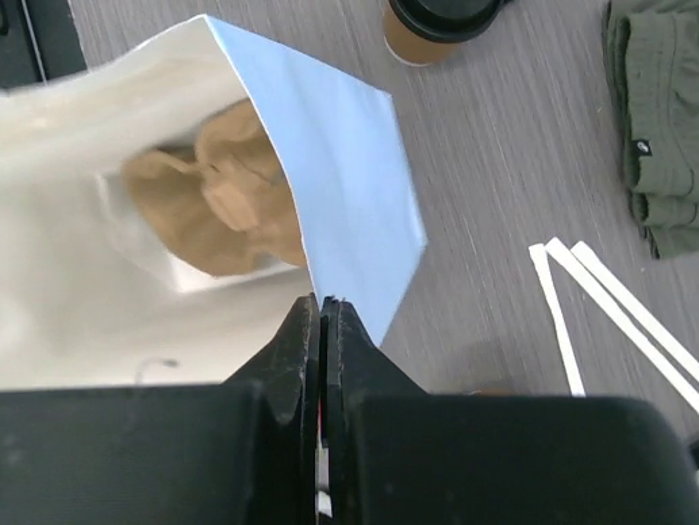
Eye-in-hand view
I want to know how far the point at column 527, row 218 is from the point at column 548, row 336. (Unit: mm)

That's roughly 109 mm.

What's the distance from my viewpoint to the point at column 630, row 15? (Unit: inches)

About 18.2 in.

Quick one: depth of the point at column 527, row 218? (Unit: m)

I'd estimate 0.485 m.

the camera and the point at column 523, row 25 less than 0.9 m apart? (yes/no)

yes

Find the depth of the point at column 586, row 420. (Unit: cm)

About 3.4 cm from the camera.

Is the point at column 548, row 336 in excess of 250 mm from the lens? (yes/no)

yes

